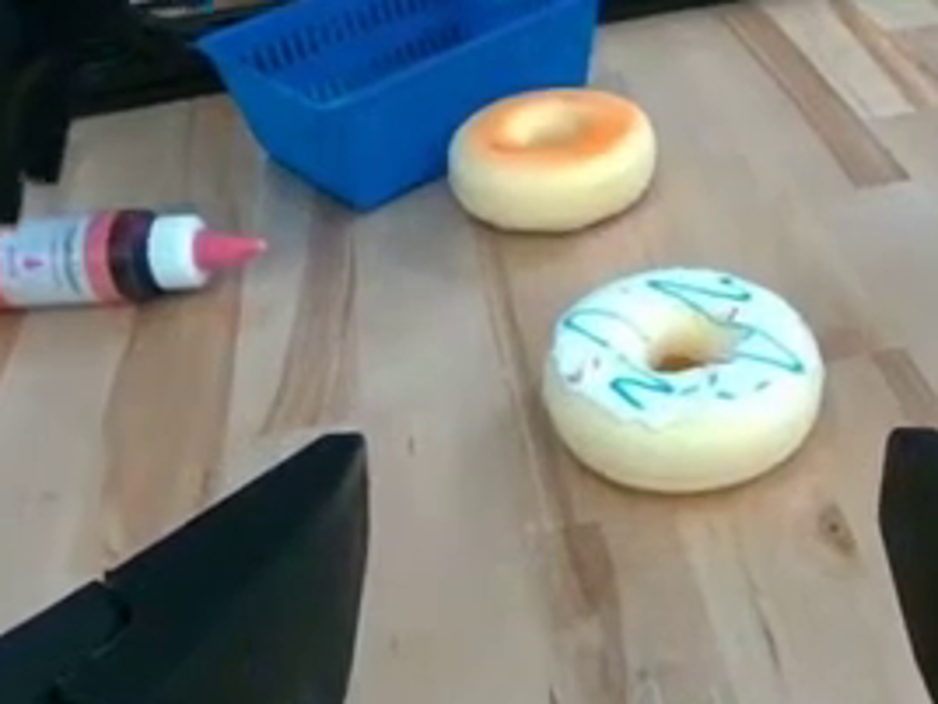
If the plain glazed donut seen at <554, 152> is nudged a bit to the left in the camera view, does the horizontal gap between it and the pink-tipped bottle seen at <110, 257> shrink?
Options: yes | no

yes

Which way, right or left in the image, would the pink-tipped bottle seen at <110, 257> be shoved if the plain glazed donut seen at <554, 152> were pushed straight into it?
Options: left | right

left

If paint floods the photo upward from the bottom, does the plain glazed donut seen at <554, 152> stay clear of it longer than the white-iced donut seen at <684, 355>?
Options: yes | no

yes

